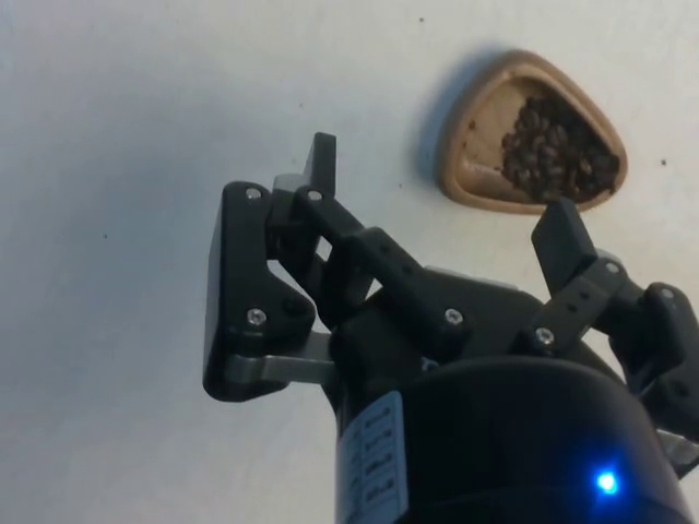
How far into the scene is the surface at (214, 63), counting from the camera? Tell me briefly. The surface at (214, 63) has a depth from the camera of 317mm.
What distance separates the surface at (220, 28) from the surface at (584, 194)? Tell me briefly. distance from the surface at (220, 28) to the surface at (584, 194) is roughly 194mm
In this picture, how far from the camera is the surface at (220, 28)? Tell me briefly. The camera sees the surface at (220, 28) at a depth of 310mm.
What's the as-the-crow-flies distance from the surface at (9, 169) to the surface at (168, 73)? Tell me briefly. The distance from the surface at (9, 169) to the surface at (168, 73) is 99mm.
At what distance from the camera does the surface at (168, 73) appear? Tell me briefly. The surface at (168, 73) is at a depth of 319mm.
